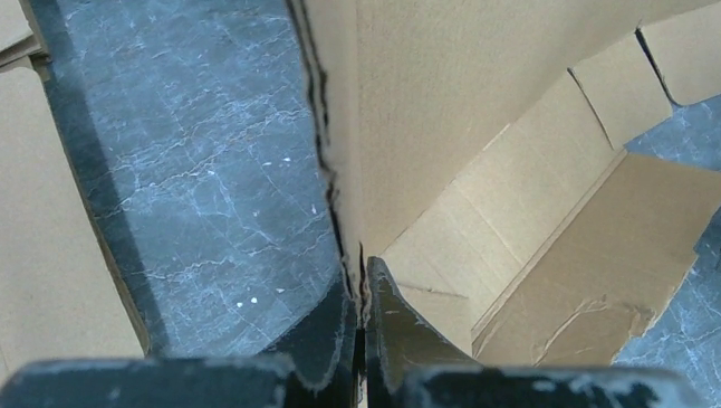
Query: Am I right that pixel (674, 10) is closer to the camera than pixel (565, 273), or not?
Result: No
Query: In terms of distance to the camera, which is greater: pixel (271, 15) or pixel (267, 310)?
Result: Pixel (271, 15)
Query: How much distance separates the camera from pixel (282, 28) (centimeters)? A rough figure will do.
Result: 29 centimeters
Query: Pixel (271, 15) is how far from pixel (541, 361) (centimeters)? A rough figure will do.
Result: 24 centimeters
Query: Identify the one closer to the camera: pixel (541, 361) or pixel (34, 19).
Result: Pixel (541, 361)
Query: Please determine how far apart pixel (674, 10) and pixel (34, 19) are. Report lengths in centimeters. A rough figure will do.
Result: 39 centimeters
